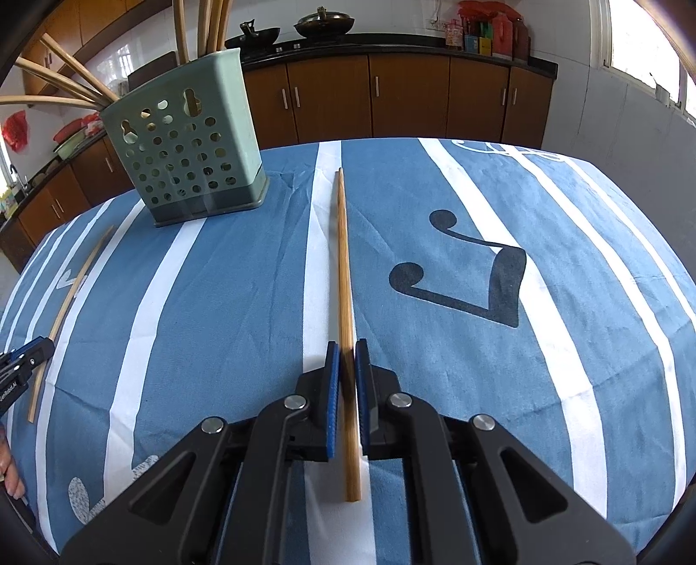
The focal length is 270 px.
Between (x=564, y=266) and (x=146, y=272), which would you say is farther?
(x=146, y=272)

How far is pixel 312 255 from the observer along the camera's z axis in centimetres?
18.0

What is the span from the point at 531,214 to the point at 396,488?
242 mm

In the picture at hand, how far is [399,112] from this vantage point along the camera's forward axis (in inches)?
45.25

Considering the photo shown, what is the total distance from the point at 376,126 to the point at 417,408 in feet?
4.635

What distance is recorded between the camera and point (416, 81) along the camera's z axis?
3.332ft

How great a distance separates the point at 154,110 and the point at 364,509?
0.286 m

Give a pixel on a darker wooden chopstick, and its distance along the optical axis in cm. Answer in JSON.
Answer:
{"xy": [343, 278], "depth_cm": 16.1}

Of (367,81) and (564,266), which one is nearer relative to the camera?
(564,266)

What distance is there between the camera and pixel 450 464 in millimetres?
51

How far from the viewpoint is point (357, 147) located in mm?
301

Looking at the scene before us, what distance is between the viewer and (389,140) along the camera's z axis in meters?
0.314

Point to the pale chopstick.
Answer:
(65, 304)

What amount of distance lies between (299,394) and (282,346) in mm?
52

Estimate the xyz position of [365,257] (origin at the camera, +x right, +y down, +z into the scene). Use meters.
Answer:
(0.011, -0.016, 0.176)

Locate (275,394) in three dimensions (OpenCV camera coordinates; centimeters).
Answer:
(-3.5, 5.5, 12.0)

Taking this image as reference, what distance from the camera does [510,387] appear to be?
111 millimetres

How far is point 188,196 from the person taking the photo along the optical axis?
0.210 meters

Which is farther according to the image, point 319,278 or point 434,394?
point 319,278
